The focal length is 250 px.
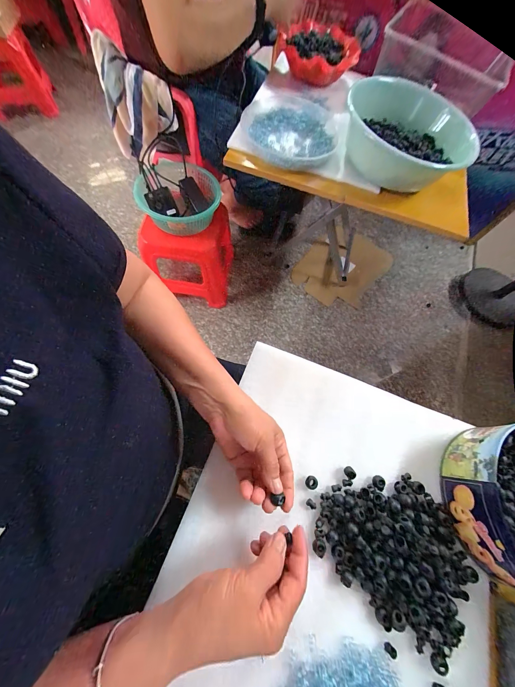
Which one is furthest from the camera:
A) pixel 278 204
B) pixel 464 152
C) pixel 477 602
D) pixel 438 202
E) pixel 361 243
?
pixel 361 243

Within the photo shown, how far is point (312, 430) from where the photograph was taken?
0.359 meters

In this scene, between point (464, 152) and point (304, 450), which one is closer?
point (304, 450)

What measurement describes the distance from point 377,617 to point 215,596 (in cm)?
19.6

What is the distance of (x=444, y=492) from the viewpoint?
0.334m

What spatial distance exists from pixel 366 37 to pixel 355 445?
1527 millimetres

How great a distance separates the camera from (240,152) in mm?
602

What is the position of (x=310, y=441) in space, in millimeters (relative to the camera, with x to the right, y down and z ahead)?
(75, 139, 354)

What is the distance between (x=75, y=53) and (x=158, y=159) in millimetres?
1816

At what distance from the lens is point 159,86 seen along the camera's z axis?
2.242 feet

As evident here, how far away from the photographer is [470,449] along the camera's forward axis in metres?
0.326

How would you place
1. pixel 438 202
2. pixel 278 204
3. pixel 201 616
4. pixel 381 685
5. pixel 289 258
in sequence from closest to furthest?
pixel 201 616 < pixel 381 685 < pixel 438 202 < pixel 278 204 < pixel 289 258

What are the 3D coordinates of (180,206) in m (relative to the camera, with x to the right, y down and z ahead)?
(-0.257, -0.455, 0.829)

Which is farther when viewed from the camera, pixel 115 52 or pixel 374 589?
pixel 115 52

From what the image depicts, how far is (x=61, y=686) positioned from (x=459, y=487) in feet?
1.397

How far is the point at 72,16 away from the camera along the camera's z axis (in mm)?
1519

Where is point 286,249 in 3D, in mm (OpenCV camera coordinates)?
(133, -424, 1126)

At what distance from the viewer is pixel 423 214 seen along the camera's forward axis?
68.2cm

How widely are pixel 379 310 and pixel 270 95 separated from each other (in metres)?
0.790

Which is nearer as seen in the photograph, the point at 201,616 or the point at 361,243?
the point at 201,616

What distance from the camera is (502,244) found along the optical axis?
128.3 centimetres

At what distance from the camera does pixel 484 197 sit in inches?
46.25

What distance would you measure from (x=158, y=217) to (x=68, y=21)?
82.34 inches
